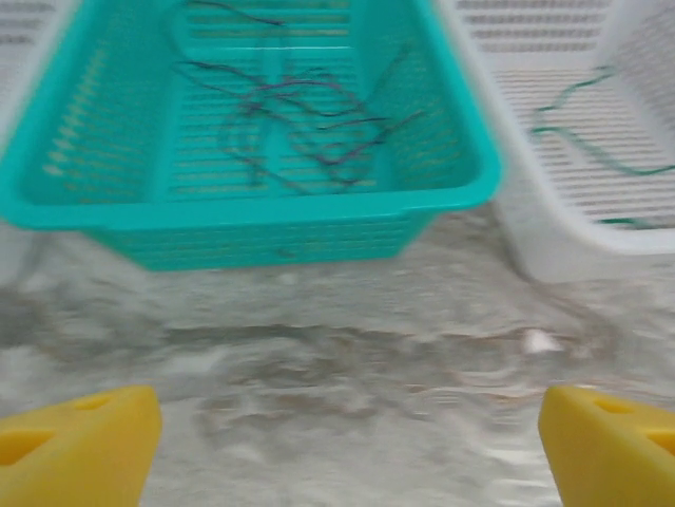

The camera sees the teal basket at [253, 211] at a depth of 196 millimeters.
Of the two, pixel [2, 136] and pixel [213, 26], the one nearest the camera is pixel [2, 136].
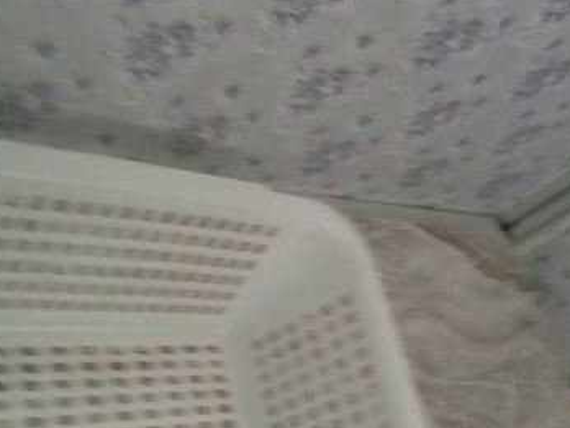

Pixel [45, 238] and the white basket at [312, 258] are 143 millimeters apart.
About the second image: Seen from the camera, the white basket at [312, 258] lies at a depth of 364 millimeters.
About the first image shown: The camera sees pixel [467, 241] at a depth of 323 millimeters.
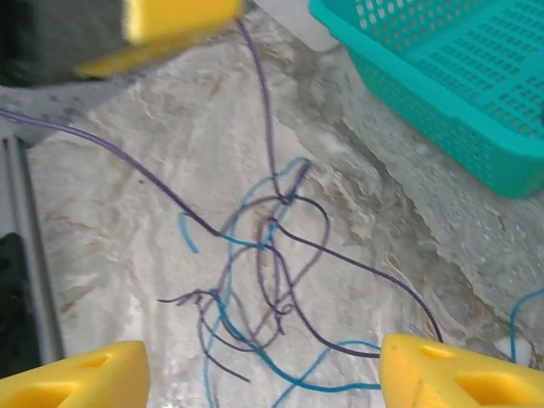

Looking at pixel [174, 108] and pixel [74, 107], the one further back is pixel [74, 107].
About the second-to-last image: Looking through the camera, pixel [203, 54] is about 379 millimeters away.
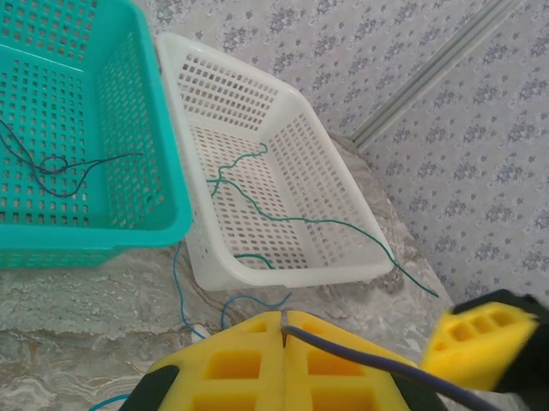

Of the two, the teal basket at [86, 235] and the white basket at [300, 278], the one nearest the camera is the teal basket.
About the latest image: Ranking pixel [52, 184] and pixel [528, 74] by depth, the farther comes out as pixel [528, 74].
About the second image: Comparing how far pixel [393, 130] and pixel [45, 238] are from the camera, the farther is pixel [393, 130].
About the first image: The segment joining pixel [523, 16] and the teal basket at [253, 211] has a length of 397 millimeters.
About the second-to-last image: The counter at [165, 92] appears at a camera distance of 525 millimeters.
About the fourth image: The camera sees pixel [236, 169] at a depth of 503 millimeters.
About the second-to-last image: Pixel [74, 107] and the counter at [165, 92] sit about 182 millimeters from each other.
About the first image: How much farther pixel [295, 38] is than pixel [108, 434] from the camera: 372 millimeters.
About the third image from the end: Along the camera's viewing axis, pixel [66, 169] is 280 millimeters out.
